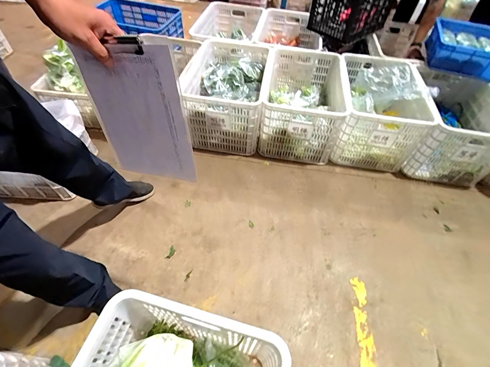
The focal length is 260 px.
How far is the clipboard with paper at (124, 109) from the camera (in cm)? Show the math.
Edge pixels: (67, 44), (194, 180)
Physical size ≈ 38.5 cm
Apparent size = sqrt((194 - 67)^2 + (180 - 44)^2) = 186 px
Distance from the camera = focal length * physical size / apparent size = 260 * 38.5 / 186 = 53.8 cm
